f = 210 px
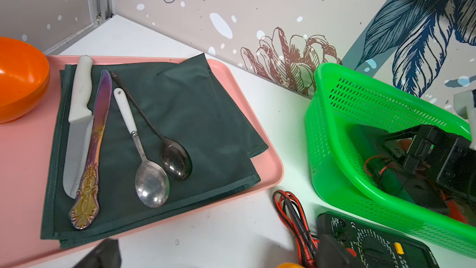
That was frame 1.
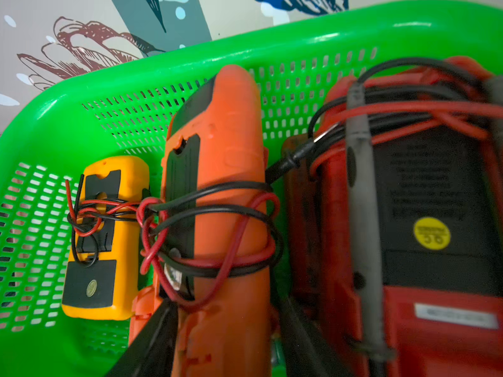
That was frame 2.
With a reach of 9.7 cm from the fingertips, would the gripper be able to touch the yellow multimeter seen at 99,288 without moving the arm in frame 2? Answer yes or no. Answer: No.
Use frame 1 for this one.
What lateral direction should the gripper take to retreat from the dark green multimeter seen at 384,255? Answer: left
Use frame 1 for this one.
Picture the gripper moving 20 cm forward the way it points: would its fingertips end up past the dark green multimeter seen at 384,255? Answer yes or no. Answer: Yes.
